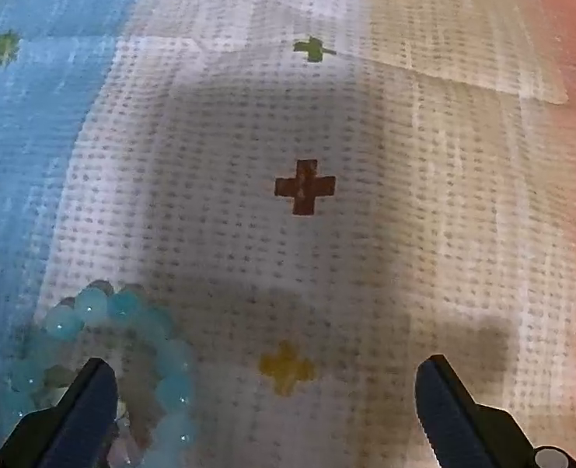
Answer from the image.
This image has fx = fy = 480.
Is the point at (73, 427) nearer the camera than the point at (347, 102) is?
(1) No (2) Yes
(2)
How far is the point at (570, 34) away from the point at (102, 93)?
(1) 142 millimeters (2) 226 millimeters
(2)
Work out how far the point at (286, 452) is from the camera's viewpoint.
(1) 914 millimeters (2) 127 millimeters (3) 473 millimeters (4) 245 millimeters
(2)
Does the camera see the point at (341, 85) from a shorter distance than the point at (509, 423)?
(1) Yes (2) No
(2)
Depth to the point at (102, 93), please.
(1) 171 millimeters (2) 109 millimeters (3) 268 millimeters
(1)
How far does the camera sit from the point at (570, 34)?
(1) 432 millimeters (2) 927 millimeters (3) 1986 millimeters (4) 202 millimeters
(4)
